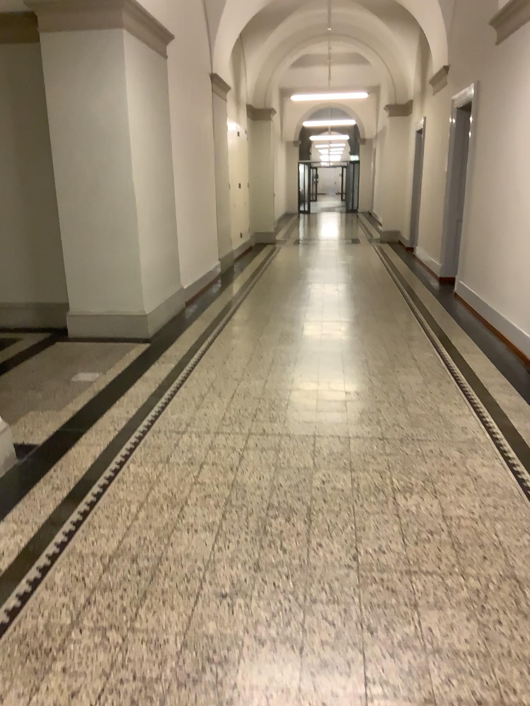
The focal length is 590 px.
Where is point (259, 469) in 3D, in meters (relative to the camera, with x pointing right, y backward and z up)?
(-0.02, -3.14, -0.66)

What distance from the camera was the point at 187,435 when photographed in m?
3.55

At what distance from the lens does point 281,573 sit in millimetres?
2307

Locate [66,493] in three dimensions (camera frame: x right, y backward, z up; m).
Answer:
(-0.98, -2.91, -0.74)

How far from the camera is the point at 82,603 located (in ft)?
7.09

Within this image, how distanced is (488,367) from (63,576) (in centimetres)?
351

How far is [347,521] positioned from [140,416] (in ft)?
5.62

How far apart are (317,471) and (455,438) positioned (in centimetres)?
91

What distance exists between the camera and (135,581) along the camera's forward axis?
2.28m

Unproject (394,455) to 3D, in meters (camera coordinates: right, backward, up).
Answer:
(0.72, -3.25, -0.61)

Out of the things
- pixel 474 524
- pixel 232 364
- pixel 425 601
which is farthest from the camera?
pixel 232 364

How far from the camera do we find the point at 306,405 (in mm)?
3992

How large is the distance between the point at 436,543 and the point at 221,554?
91 centimetres

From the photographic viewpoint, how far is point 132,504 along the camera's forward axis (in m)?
2.81

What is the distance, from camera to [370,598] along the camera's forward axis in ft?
7.11

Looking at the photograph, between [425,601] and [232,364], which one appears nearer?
[425,601]

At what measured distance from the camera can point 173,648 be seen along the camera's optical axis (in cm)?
195

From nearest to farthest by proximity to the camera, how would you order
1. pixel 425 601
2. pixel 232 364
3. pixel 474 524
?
pixel 425 601 < pixel 474 524 < pixel 232 364

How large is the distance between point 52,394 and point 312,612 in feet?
9.21

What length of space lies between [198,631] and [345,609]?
53 cm

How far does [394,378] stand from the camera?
4.47 m
